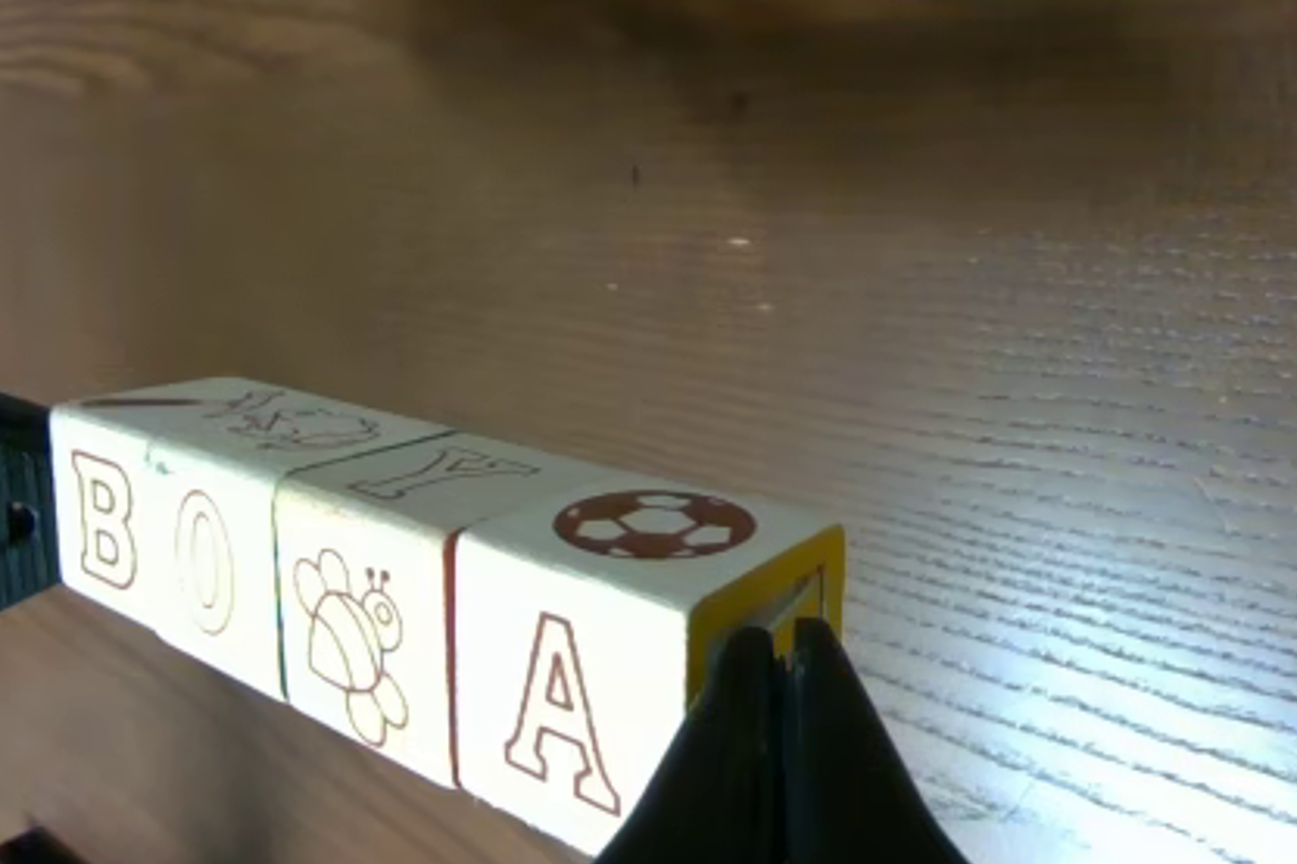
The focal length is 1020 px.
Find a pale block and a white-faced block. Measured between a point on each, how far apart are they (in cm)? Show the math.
Pale block: pixel (176, 453), depth ≈ 13.5 cm
White-faced block: pixel (612, 578), depth ≈ 9.9 cm
Offset in the image plane ≈ 6.4 cm
Depth offset = 13.5 − 9.9 = 3.6 cm
Straight-line distance = √(offset in the image plane² + depth offset²) = √(6.4² + 3.6²) = 7.3 cm
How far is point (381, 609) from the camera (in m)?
0.114
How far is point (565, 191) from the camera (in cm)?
28.3
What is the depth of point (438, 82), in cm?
30.9
